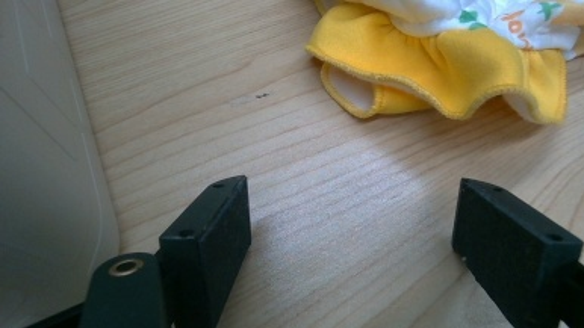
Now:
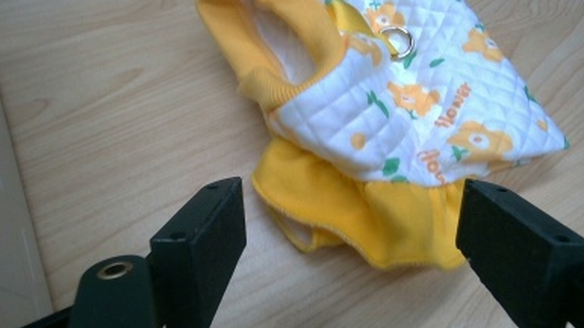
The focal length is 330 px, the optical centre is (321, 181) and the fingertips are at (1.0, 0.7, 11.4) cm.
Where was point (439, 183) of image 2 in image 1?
[523, 45]
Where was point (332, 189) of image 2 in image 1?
[398, 49]
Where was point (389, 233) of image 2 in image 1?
[468, 79]
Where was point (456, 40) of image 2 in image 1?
out of view
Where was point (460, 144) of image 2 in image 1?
[550, 0]
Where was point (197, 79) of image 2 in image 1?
out of view
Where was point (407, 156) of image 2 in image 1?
[486, 14]
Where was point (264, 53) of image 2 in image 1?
out of view
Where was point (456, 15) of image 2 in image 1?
out of view
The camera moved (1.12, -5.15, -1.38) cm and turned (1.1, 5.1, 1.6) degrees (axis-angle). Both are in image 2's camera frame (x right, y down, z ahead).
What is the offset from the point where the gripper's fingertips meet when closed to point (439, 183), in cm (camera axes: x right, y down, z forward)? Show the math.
Match in image 1: (523, 45)
Lens distortion: small
Without the rotation = (523, 45) rotated by (-1.1, -5.1, -1.6) degrees = (480, 54)
Disparity in y = 54 − 183 = -129 px
Pixels from centre = 54 − 181 = -127 px
Depth = (focal length × move down − pixels from centre × move ahead) / disparity = (330 × (-5.15) − (-127) × (-1.38)) / (-129) = (-1699.5 − 175.26) / (-129) = -1874.76 / (-129) = 14.5 cm
Right of the camera = (x − centre x) × depth / focal length = (439 − 321) × 14.5 / 330 = 5.2 cm
Down from the camera = (y − centre y) × depth / focal length = (183 − 181) × 14.5 / 330 = 0.1 cm
From the fingertips = (right, down, depth) − fingertips = (5.2, 0.1, 14.5) − (1.0, 0.7, 11.4) = (4.2, -0.6, 3.1) cm
Would closing now pinch that exact spot? no
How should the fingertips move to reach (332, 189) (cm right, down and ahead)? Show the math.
Match in image 1: (398, 49)
Lens distortion: small
Without the rotation = (398, 49) rotated by (-1.1, -5.1, -1.6) degrees = (364, 57)
Disparity in y = 57 − 189 = -132 px
Pixels from centre = 57 − 181 = -124 px
Depth = (focal length × move down − pixels from centre × move ahead) / disparity = (330 × (-5.15) − (-124) × (-1.38)) / (-132) = (-1699.5 − 171.12) / (-132) = -1870.62 / (-132) = 14.2 cm
Right of the camera = (x − centre x) × depth / focal length = (332 − 321) × 14.2 / 330 = 0.5 cm
Down from the camera = (y − centre y) × depth / focal length = (189 − 181) × 14.2 / 330 = 0.3 cm
From the fingertips = (right, down, depth) − fingertips = (0.5, 0.3, 14.2) − (1.0, 0.7, 11.4) = (-0.5, -0.4, 2.8) cm
Would closing now pinch that exact spot? no
